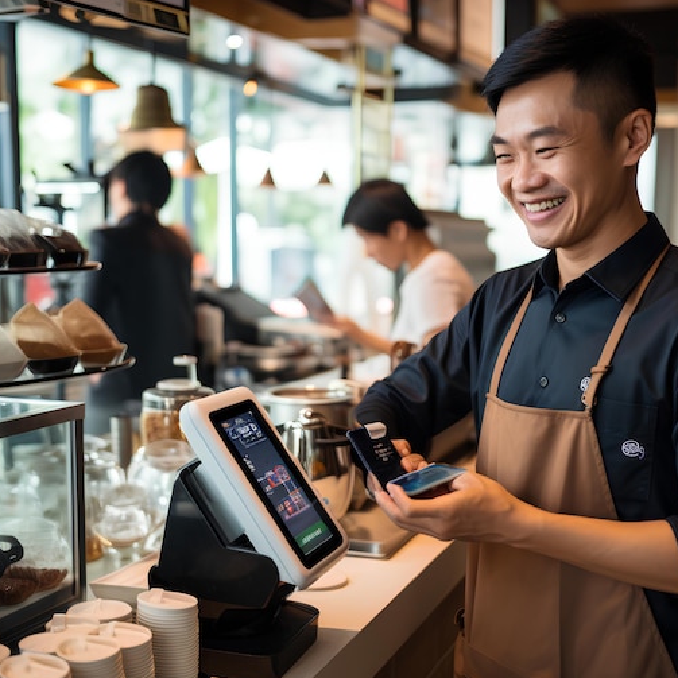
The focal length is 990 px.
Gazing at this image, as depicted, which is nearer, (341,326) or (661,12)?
(341,326)

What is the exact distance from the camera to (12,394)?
6.66 feet

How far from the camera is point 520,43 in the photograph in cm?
151

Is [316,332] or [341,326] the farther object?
[316,332]

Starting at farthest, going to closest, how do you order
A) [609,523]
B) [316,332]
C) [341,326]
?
[316,332]
[341,326]
[609,523]

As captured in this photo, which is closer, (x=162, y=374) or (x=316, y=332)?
(x=162, y=374)

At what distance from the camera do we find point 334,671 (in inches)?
60.0

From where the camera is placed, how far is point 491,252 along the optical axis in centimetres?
591

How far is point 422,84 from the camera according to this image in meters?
5.79

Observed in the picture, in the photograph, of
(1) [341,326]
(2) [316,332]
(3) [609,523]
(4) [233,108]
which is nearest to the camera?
(3) [609,523]

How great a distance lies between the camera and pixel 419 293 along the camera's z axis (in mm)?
3750

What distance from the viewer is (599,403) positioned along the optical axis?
1.47 metres

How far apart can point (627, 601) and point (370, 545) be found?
0.64 metres

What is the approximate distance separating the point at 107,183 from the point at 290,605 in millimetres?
3048

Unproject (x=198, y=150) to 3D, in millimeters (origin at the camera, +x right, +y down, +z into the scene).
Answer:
(-1023, -1377, 7296)

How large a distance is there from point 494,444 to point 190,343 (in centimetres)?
290

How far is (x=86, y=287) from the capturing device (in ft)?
13.0

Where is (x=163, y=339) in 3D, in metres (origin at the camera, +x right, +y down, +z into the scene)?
(-0.75, 0.00, 4.25)

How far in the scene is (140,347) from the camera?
13.8ft

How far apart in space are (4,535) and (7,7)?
93 centimetres

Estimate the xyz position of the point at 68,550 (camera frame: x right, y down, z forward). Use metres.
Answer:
(-0.45, 0.35, 1.64)

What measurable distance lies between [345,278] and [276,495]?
4.52m

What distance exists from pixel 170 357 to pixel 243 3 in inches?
69.5
